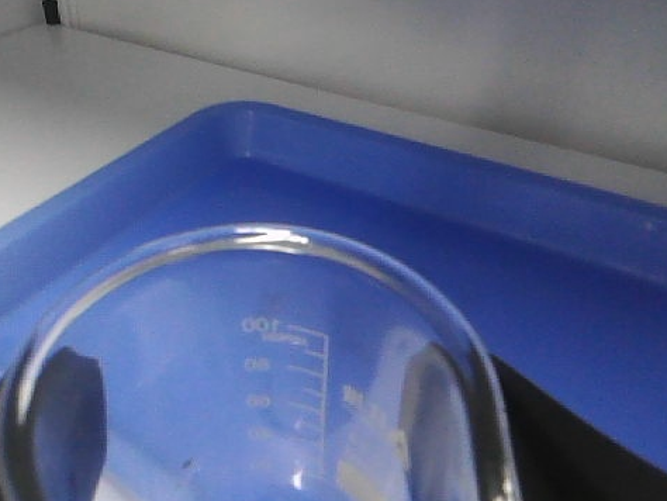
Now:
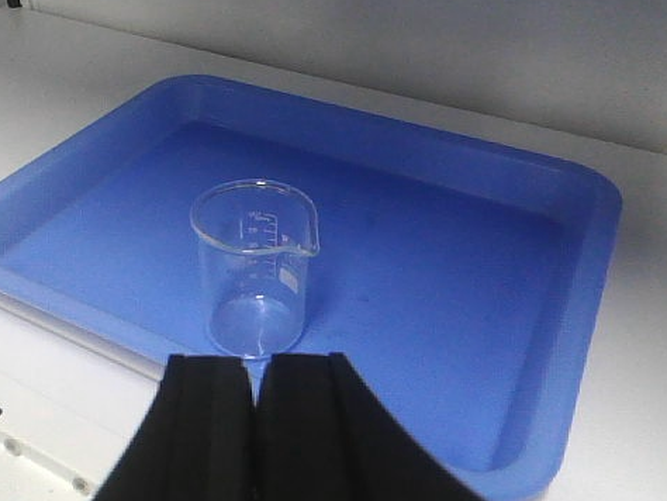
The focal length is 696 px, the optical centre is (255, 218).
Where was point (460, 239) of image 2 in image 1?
[590, 331]
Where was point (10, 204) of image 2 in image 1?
[1, 263]
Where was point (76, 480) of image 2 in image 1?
out of view
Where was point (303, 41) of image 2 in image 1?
[376, 65]
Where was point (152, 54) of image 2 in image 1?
[200, 77]
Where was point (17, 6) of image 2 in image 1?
[56, 23]
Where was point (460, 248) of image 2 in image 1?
[591, 344]
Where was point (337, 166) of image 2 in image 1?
[417, 221]
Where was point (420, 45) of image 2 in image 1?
[523, 71]
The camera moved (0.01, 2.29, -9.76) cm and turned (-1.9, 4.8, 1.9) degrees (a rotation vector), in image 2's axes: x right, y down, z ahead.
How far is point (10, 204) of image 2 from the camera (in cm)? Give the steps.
Match in image 1: (1, 263)
Lens distortion: small
Corrected for the turn = (1, 263) rotated by (1.9, -4.8, -1.9) degrees = (-65, 251)
Parallax in x = -65 - 10 = -75 px
Pixels from centre = -65 - 255 = -320 px
Depth = (focal length × move right - pixels from centre × move ahead) / parallax = (696 × 0.01 - (-320) × (-9.76)) / (-75) = (6.96 - 3123.2) / (-75) = -3116.24 / (-75) = 41.5 cm
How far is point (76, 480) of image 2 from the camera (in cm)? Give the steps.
Match in image 1: out of view, so can't triangulate
Estimated depth ≈ 30.4 cm
